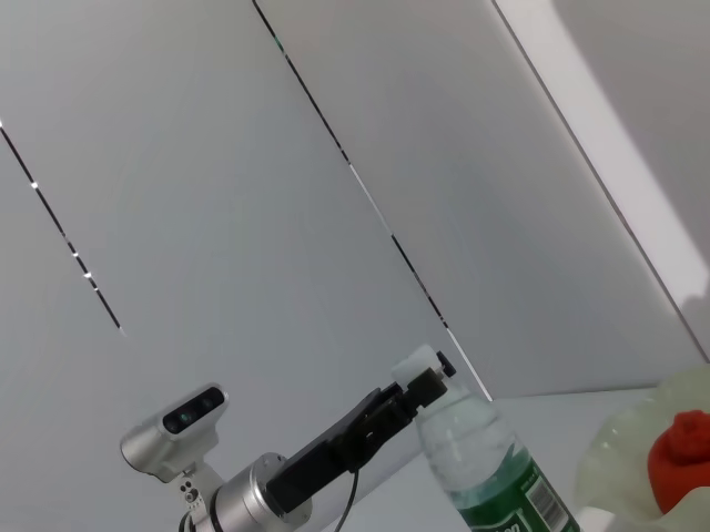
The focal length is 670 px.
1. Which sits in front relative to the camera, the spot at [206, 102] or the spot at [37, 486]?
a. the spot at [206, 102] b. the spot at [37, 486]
b.
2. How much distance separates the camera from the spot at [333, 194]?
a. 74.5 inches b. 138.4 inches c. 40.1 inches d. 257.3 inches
c.
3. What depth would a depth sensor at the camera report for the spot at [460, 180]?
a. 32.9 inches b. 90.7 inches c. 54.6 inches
a.
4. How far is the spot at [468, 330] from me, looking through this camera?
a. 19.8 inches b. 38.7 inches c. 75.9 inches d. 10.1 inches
b.
